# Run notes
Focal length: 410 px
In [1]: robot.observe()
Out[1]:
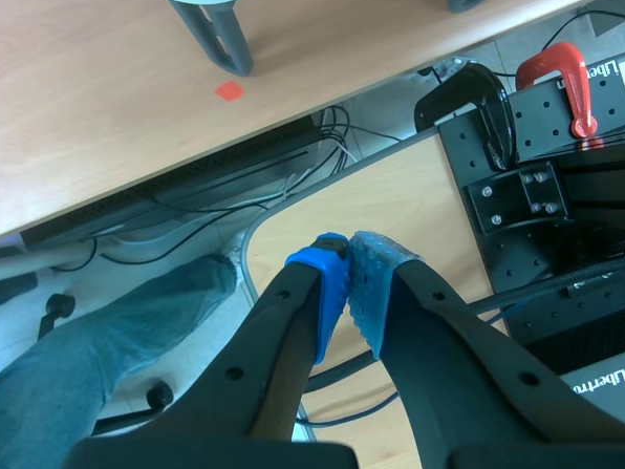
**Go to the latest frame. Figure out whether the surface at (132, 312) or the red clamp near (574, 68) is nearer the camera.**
The red clamp near (574, 68)

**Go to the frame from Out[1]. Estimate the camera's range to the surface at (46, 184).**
44.1 centimeters

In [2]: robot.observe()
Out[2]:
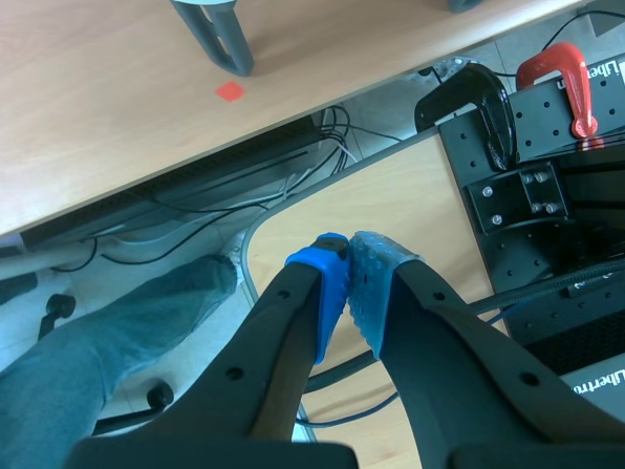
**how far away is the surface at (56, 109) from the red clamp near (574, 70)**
53.1 centimeters

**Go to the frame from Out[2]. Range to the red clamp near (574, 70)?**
40.0 centimeters

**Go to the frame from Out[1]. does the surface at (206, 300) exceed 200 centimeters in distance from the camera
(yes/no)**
No

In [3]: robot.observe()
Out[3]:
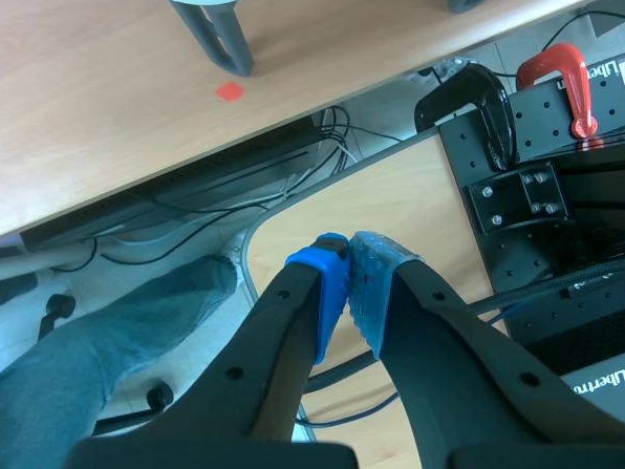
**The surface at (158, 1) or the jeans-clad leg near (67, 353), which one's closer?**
The surface at (158, 1)

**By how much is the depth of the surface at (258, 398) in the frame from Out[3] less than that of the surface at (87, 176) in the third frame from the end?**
37.9 centimeters

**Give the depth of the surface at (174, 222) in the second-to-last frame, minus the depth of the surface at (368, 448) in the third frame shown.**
66.7 centimeters

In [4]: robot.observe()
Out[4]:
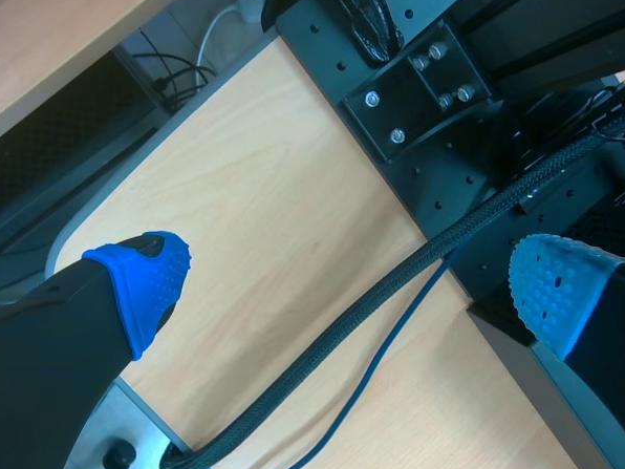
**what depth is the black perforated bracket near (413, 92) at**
27.6 centimeters

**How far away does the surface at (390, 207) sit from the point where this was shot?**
30.7 centimeters

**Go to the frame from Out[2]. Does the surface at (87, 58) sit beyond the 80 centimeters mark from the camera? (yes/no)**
No

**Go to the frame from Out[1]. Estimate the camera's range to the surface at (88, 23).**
42.8 centimeters

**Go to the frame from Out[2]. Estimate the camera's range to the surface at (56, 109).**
43.5 centimeters

